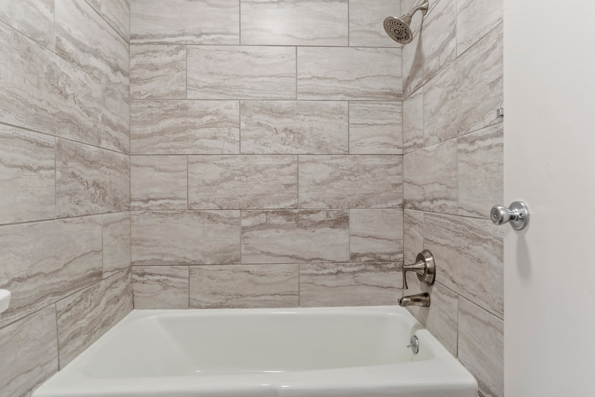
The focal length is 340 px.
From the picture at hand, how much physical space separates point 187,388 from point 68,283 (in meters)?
0.58

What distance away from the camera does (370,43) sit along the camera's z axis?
1.75 meters

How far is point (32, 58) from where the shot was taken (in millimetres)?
1047

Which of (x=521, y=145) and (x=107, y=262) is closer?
(x=521, y=145)

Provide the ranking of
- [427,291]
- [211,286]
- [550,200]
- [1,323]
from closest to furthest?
[550,200] < [1,323] < [427,291] < [211,286]

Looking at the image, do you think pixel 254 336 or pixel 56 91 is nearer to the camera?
pixel 56 91

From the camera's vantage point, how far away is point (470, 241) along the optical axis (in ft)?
3.60

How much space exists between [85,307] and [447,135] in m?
1.51

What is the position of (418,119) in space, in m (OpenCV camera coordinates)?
(0.55, -0.36, 1.54)

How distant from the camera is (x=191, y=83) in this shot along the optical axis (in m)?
1.72

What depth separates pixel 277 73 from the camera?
1.73 m

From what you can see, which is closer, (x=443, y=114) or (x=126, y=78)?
(x=443, y=114)

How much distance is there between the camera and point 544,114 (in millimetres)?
732

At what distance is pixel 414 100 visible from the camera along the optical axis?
62.4 inches

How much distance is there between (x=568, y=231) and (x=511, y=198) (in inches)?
7.7

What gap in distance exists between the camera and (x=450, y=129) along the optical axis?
123 centimetres

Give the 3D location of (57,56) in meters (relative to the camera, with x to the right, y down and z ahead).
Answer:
(-0.81, -0.48, 1.16)

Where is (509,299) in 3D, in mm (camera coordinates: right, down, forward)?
(544, 260, 875)

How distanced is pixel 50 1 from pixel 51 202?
0.66 meters

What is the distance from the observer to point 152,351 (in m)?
1.57

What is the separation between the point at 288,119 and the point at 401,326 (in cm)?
114

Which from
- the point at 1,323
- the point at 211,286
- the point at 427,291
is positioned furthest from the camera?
the point at 211,286

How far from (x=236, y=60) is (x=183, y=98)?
33cm
